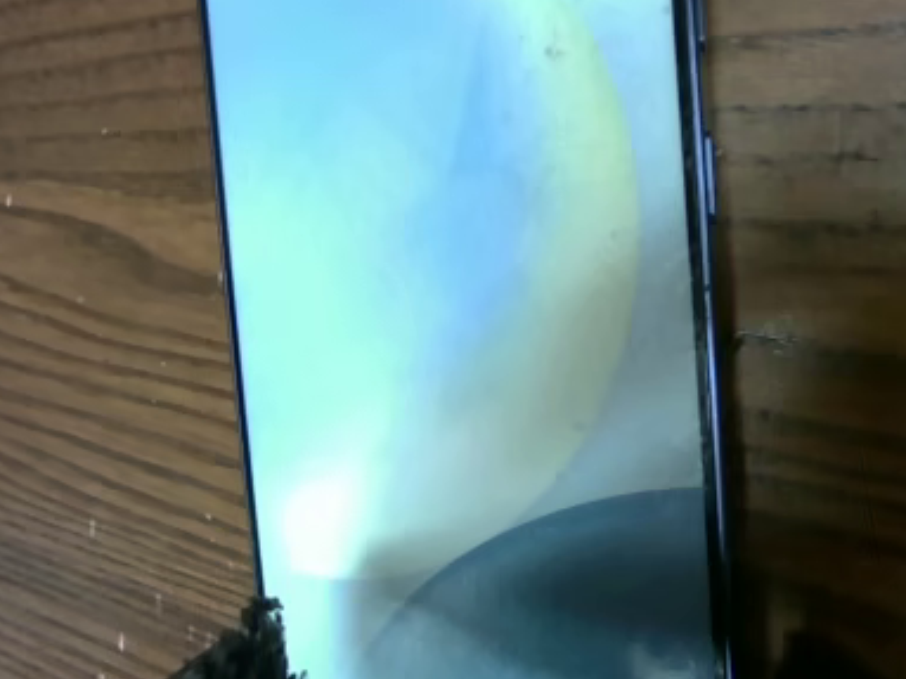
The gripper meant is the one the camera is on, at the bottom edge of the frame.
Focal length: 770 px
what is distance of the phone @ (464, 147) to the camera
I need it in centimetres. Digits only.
10.1
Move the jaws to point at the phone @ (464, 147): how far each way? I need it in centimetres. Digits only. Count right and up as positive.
(-1.1, 5.7)
